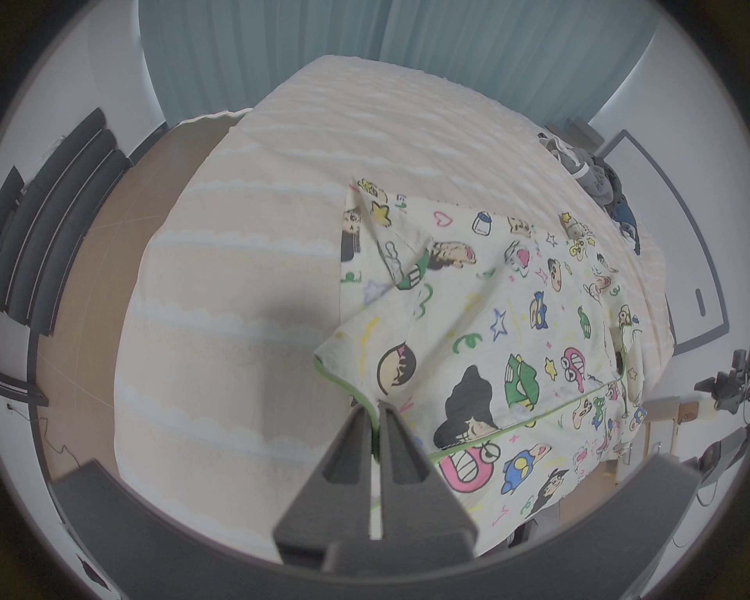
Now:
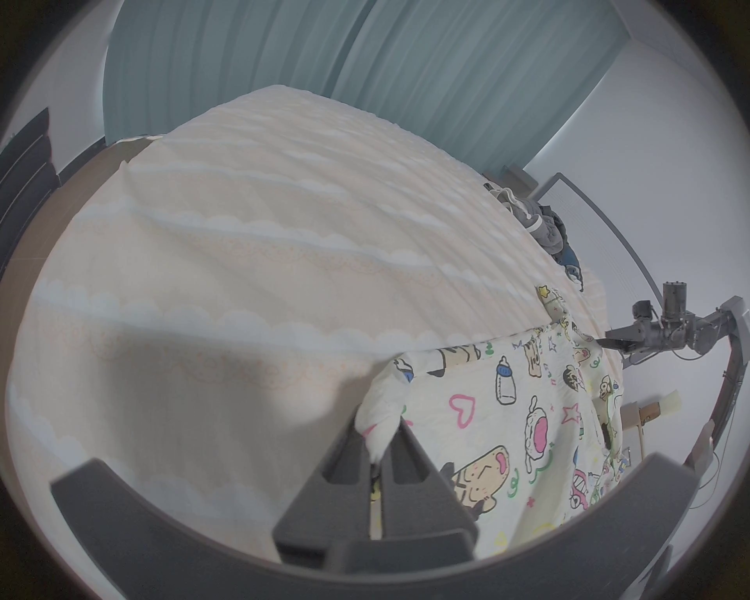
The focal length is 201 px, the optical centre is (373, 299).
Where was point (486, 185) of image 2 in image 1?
[540, 135]
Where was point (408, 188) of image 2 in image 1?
[439, 131]
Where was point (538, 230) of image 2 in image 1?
[585, 177]
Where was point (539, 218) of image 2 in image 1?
[586, 166]
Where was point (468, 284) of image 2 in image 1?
[473, 190]
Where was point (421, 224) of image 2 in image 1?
[443, 154]
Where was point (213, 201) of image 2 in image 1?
[308, 143]
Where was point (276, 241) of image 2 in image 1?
[346, 160]
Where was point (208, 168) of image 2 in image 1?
[298, 127]
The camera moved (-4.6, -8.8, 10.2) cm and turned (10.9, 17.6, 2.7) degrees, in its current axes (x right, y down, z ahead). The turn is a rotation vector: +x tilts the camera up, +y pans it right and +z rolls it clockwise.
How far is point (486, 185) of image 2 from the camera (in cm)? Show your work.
In image 1: (540, 135)
Lens distortion: too large to triangulate
Estimated depth ≈ 80.3 cm
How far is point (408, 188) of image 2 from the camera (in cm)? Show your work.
In image 1: (439, 131)
Lens distortion: too large to triangulate
Estimated depth ≈ 26.6 cm
